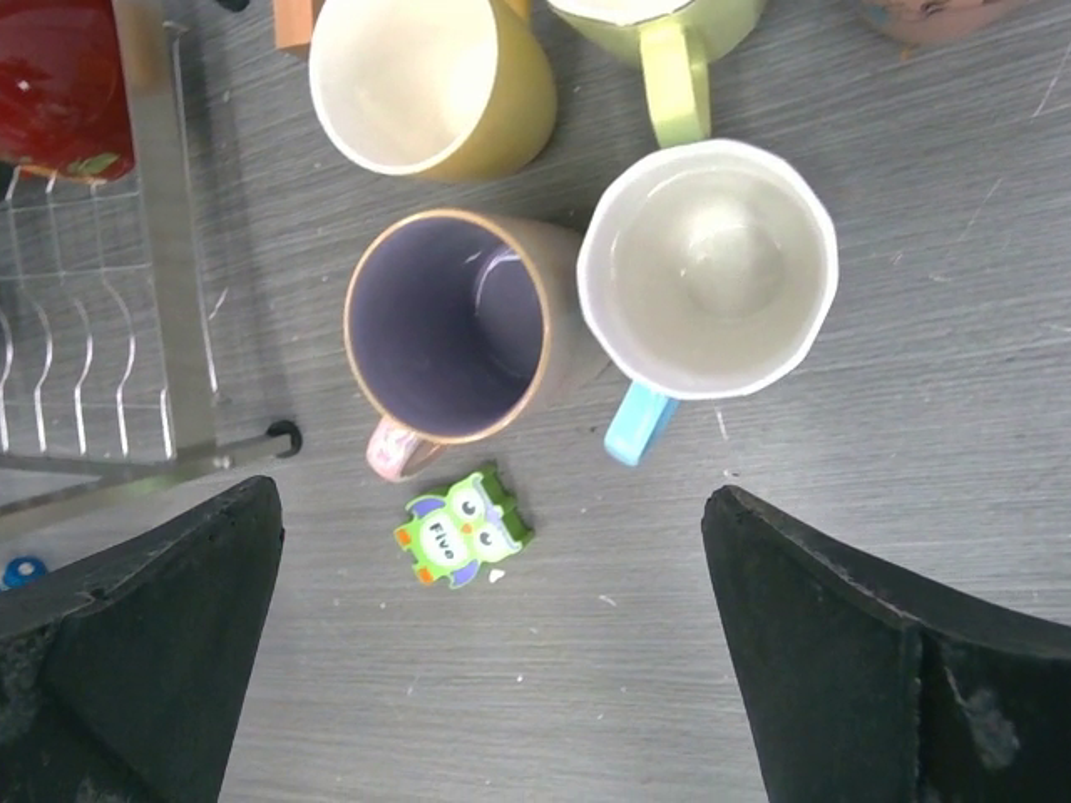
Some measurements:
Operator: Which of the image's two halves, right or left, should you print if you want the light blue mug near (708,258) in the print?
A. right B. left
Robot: A
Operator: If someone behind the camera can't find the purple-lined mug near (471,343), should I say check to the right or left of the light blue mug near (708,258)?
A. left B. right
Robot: A
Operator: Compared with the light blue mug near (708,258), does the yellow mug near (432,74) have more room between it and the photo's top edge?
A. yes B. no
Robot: B
